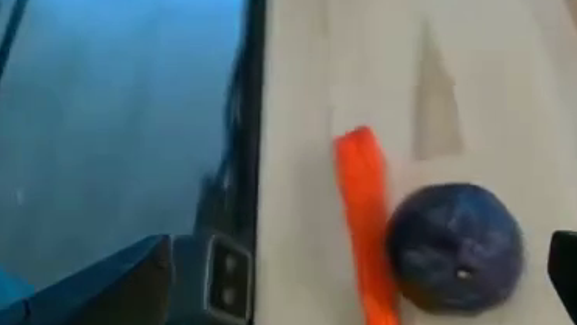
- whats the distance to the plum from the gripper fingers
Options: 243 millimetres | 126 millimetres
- 126 millimetres
